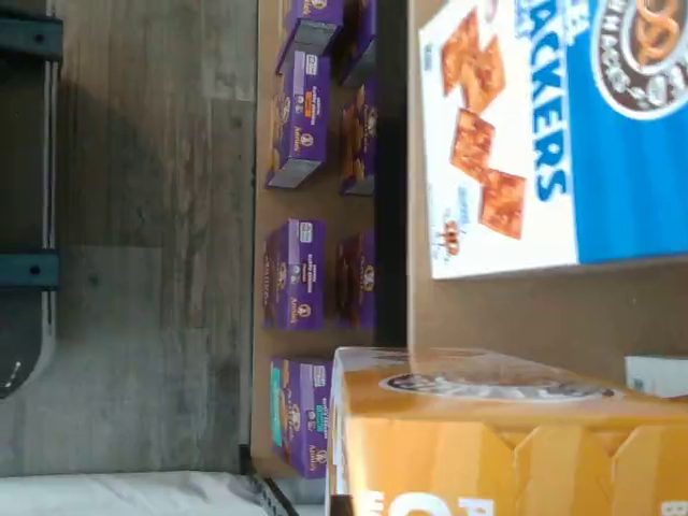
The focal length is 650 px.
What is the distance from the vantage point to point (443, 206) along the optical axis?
1.122ft

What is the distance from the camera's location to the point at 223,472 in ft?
3.288

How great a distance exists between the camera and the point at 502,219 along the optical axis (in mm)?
284

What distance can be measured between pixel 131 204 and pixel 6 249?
38.0 cm

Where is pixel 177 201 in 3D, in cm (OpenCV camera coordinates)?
(-27.9, -10.9, 103.5)

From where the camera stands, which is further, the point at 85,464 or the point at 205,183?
the point at 205,183

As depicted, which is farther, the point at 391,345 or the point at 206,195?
the point at 206,195

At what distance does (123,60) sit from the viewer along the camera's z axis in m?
1.029

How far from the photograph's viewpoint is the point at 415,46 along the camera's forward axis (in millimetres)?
370

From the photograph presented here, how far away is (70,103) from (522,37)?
905 mm

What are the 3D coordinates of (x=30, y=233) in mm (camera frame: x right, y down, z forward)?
(-332, -37, 672)

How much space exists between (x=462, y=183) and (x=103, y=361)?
0.813 meters

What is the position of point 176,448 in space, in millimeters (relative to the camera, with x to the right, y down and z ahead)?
(-272, 276, 1005)

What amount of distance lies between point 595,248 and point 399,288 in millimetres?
166

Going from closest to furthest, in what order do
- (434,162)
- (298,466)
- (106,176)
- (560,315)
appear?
(434,162) → (560,315) → (298,466) → (106,176)

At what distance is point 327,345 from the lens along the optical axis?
3.308 ft

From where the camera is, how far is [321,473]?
79.2 centimetres

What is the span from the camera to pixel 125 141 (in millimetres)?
1019

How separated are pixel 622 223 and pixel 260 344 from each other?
0.815m

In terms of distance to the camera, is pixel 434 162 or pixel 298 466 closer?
pixel 434 162

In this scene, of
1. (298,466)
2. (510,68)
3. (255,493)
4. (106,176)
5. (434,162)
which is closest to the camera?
(510,68)

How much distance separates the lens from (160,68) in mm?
1044

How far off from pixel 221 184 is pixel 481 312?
0.762 metres
